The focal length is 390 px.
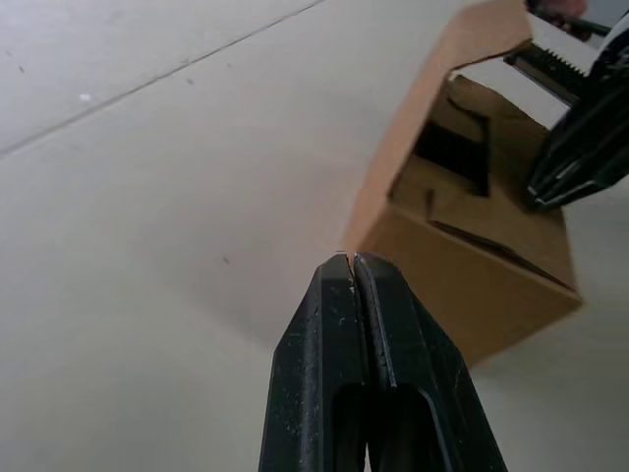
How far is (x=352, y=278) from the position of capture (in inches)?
3.04

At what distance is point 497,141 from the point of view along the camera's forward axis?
15.9cm

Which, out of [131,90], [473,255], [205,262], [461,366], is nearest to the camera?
[461,366]

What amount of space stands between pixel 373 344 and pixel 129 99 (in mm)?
195

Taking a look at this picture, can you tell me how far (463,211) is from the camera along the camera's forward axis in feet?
0.402

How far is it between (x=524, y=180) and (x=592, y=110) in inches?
1.21

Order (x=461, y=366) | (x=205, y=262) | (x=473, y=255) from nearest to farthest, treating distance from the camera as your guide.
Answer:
1. (x=461, y=366)
2. (x=473, y=255)
3. (x=205, y=262)

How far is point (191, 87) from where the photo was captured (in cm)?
22.2

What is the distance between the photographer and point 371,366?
61 mm

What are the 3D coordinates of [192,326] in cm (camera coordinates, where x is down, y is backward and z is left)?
(3.3, -13.7, 4.3)

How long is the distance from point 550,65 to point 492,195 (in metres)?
0.096

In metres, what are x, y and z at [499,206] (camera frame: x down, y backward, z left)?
(-0.009, -0.130, -0.062)

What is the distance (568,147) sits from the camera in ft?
0.433

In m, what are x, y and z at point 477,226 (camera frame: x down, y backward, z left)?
(-0.002, -0.119, -0.050)

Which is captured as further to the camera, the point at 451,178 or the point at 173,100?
the point at 173,100

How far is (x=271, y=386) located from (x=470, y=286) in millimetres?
87

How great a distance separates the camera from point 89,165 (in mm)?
170

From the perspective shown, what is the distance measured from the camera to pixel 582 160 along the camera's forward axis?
13.0 centimetres

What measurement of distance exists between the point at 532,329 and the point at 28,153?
0.209 m

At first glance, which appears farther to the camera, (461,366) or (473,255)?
(473,255)

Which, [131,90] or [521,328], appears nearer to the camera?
[521,328]

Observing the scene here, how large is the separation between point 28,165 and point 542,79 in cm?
23.6

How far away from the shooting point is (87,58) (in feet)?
0.690
